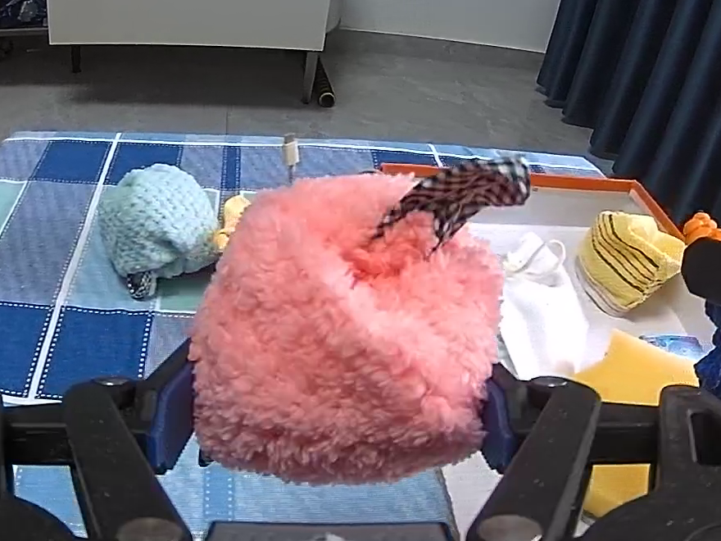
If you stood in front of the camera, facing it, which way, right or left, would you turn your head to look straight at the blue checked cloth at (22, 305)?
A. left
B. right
B
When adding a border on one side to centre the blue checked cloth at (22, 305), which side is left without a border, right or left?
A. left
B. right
B
